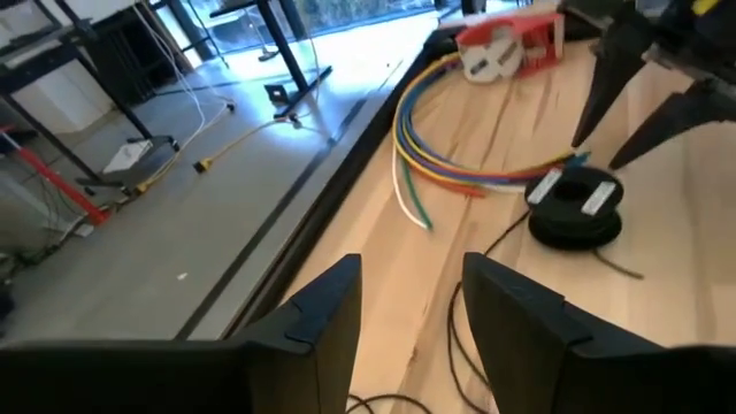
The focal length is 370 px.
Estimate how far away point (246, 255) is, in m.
1.769
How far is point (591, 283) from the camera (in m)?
0.265
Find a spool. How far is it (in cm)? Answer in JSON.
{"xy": [574, 207], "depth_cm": 27.0}
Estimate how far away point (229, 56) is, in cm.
445.3
